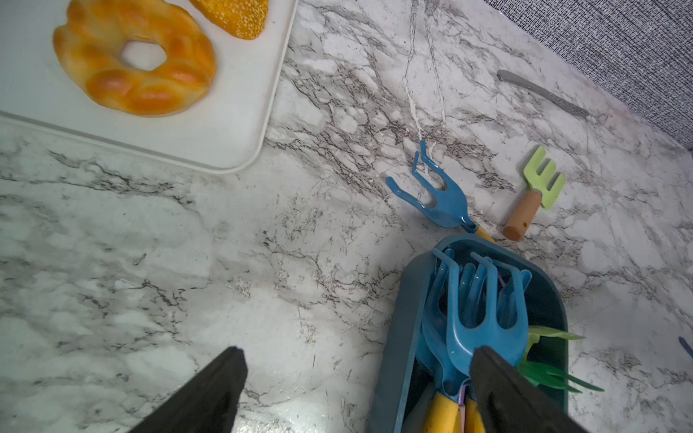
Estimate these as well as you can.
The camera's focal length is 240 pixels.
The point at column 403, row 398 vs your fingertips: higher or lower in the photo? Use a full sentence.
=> In the photo, the point at column 403, row 398 appears lower than the fingertips.
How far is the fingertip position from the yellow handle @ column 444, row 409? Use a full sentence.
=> Right now, the yellow handle @ column 444, row 409 is 13.1 centimeters from the gripper tips.
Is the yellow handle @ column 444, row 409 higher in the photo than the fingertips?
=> No.
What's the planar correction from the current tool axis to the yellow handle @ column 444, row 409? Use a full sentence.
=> To center the yellow handle @ column 444, row 409 on the tool axis, the gripper moves 6.5 centimeters right and 10.7 centimeters down.
